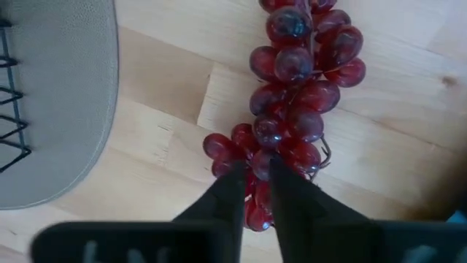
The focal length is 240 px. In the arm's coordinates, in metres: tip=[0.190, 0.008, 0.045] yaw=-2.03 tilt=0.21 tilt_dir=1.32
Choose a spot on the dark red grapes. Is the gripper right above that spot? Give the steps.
Dark red grapes: at (292, 109)
Spot straight below the gripper: (259, 151)
Error right in the picture ≈ 0.015 m
Error up in the picture ≈ 0.023 m
Picture right, in the arm's axes = (cos(yaw), sin(yaw)) = (cos(-2.03), sin(-2.03)) = (-0.443, -0.896)
Picture up, in the arm's axes = (-sin(yaw), cos(yaw)) = (0.896, -0.443)
Move = error right × picture right + error up × picture up = 0.015 × (-0.443, -0.896) + 0.023 × (0.896, -0.443) = (0.014, -0.024) m
New position = tip + move = (0.190, 0.008) + (0.014, -0.024) = (0.204, -0.016) m
Distance to move = √(0.014² + (-0.024)²) = 0.028 m
Lined up (within 0.02 m)? 0.028 ≥ 0.02, so no
